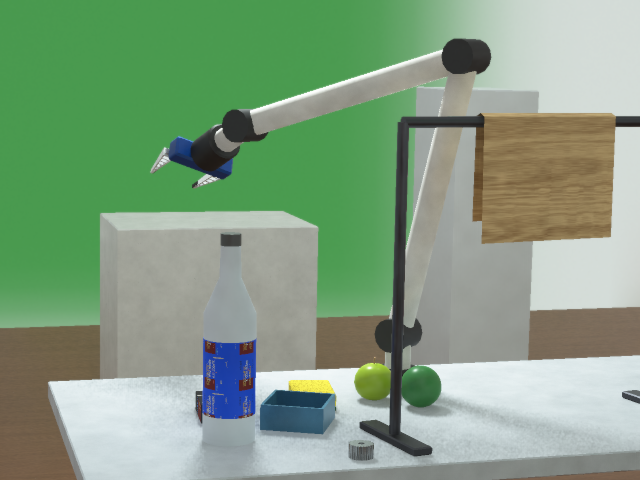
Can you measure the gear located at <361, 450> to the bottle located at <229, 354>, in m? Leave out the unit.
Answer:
0.23
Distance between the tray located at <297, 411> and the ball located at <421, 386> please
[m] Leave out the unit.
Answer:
0.24
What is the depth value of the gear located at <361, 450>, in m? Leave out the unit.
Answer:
1.89
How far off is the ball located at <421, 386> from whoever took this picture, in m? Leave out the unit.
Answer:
2.15
